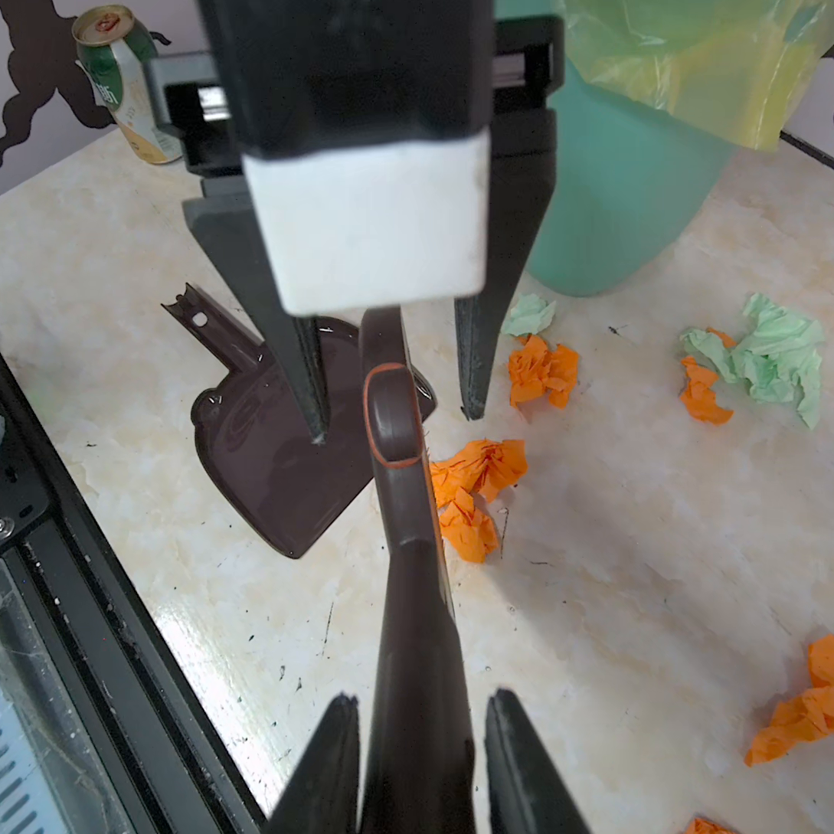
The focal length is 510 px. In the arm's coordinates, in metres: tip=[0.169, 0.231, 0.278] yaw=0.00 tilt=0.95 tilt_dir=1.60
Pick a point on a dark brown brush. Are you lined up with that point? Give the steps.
Dark brown brush: at (407, 499)
Going straight down, the gripper lands at: (436, 713)
Offset right in the image: about -0.004 m
Offset up in the image: about 0.054 m
Image right, in the arm's axes = (cos(yaw), sin(yaw)) = (cos(0.00), sin(0.00)) = (1.000, 0.000)
Image up, in the arm's axes = (-sin(yaw), cos(yaw)) = (0.000, 1.000)
Move = offset right * image right + offset up * image up = -0.004 * (1.000, 0.000) + 0.054 * (0.000, 1.000) = (-0.004, 0.054) m
Goal = tip + move = (0.169, 0.231) + (-0.004, 0.054) = (0.165, 0.285) m
Length of the move = sqrt((-0.004)^2 + 0.054^2) = 0.054 m
Lined up (within 0.02 m)? 0.054 >= 0.02, so no
